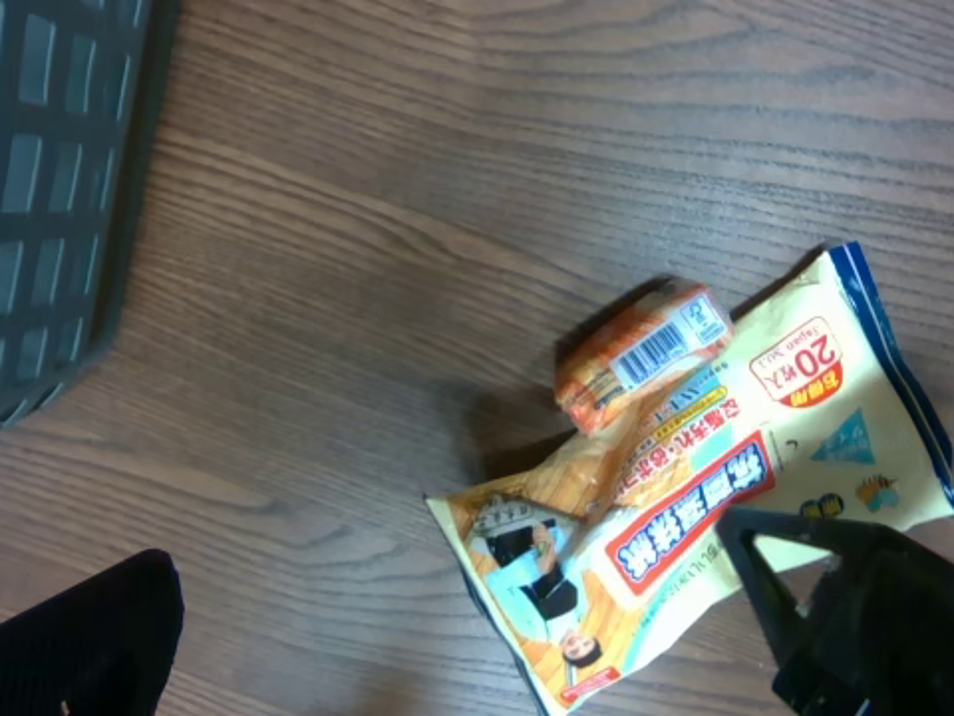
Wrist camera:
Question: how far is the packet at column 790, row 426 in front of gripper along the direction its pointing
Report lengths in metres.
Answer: 0.167 metres

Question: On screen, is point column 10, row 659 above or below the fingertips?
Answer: Below

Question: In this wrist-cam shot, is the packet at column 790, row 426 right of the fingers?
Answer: Yes

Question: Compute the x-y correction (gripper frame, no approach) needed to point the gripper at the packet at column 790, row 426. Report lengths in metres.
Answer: 0.122 metres to the right and 0.076 metres down

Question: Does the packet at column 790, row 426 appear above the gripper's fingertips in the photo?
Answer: Yes

